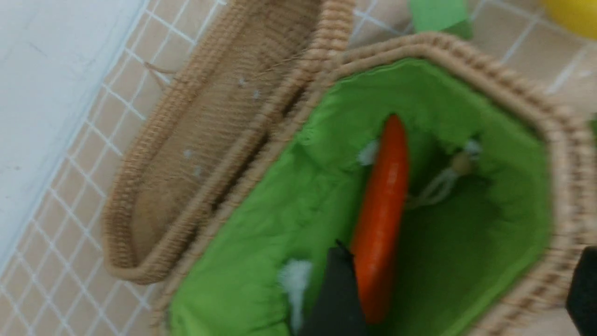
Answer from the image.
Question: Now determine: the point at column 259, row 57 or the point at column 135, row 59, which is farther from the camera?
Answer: point at column 135, row 59

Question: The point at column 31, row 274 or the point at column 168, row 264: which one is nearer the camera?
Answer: point at column 168, row 264

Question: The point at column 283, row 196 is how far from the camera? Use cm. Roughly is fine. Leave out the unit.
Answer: 26

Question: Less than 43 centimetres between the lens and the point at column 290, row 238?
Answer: Yes.

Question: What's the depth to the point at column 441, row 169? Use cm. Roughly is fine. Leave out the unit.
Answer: 25

